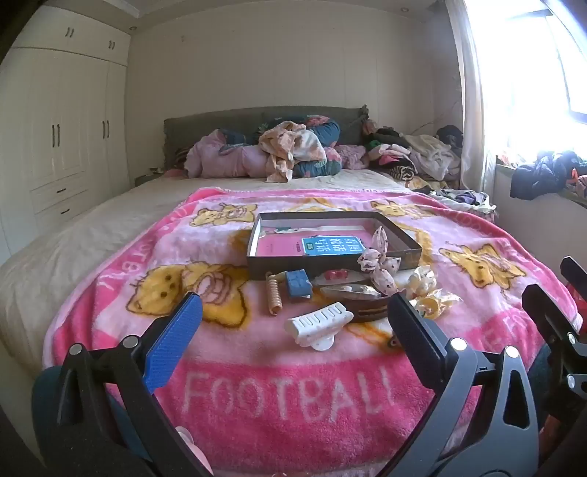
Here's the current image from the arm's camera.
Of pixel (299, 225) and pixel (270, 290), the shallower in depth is pixel (270, 290).
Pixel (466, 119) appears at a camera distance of 1342 millimetres.
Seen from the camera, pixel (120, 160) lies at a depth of 2134 millimetres.
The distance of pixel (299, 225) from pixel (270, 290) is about 274 millimetres.
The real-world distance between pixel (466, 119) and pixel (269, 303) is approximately 2162 millimetres.
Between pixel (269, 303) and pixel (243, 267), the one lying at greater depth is pixel (243, 267).
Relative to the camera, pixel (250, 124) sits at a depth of 2030 millimetres.
